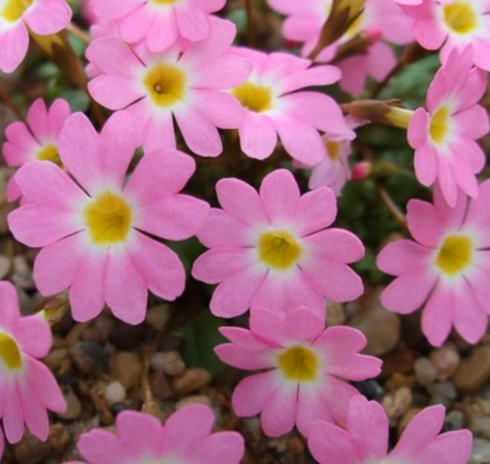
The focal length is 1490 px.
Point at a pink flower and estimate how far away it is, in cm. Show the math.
Location: (107, 220)
Edges: (85, 117), (125, 321)
Size in the image = √((125 − 85)² + (321 − 117)²) = 208 px
True size ≈ 1.7 cm
Depth = focal length × true size / size in the image = 1490 × 1.7 / 208 = 12.2 cm
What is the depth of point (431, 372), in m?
0.145
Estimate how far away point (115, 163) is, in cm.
12.5
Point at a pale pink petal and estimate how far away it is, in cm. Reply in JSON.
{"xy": [80, 150], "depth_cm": 12.5}
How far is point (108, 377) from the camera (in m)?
0.142
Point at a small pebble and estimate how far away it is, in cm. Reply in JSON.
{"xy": [191, 381], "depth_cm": 14.1}
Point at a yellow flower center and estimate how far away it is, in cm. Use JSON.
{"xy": [108, 219], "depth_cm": 12.9}
